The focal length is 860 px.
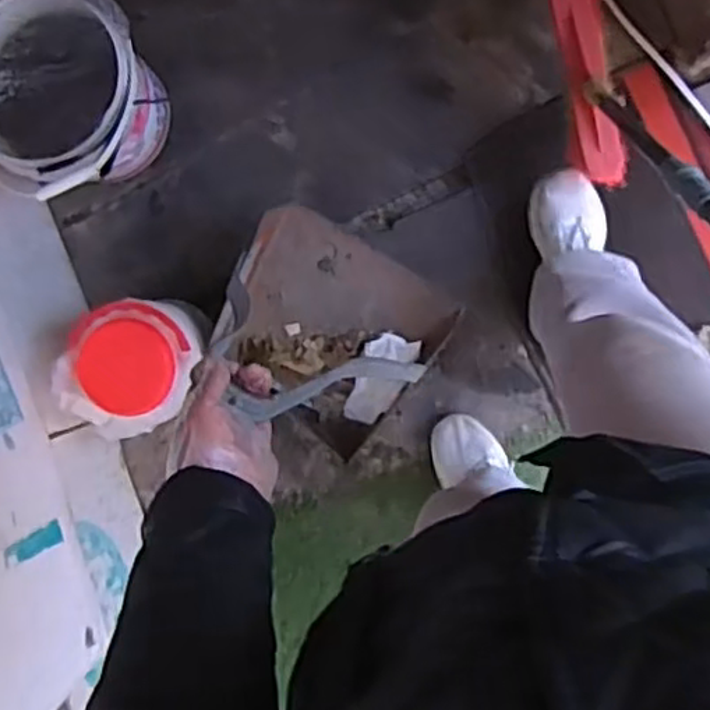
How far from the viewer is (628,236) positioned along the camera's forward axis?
1304 millimetres

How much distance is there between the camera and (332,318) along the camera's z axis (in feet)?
4.027

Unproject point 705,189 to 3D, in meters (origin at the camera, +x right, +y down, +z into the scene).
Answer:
(0.278, -0.134, 0.708)

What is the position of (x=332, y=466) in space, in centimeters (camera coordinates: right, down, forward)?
(-3.7, 17.2, 136.1)

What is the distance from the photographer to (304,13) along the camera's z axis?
1332 mm

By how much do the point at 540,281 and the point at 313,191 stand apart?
0.390 meters

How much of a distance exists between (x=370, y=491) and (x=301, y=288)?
0.349 metres

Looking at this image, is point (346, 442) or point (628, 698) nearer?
point (628, 698)

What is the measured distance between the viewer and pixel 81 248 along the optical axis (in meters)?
1.341

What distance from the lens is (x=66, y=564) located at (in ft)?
3.541

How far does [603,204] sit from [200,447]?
0.867 meters

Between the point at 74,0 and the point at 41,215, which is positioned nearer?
the point at 74,0

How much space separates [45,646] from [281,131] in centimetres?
80.3

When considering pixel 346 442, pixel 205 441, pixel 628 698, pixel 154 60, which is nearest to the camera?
pixel 628 698

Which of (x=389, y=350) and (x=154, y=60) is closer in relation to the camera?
(x=389, y=350)

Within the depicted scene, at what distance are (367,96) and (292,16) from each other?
0.594 feet

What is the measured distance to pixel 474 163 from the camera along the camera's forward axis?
4.346ft

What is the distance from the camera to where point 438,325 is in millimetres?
1196

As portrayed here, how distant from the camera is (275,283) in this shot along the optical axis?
1.225 metres

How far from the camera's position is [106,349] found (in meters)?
1.119

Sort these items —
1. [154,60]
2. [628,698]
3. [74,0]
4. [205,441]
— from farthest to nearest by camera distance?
[154,60]
[74,0]
[205,441]
[628,698]

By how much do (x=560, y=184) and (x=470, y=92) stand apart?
0.685 feet

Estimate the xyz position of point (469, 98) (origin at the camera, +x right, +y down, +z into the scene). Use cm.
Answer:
(17.5, -39.5, 131.6)
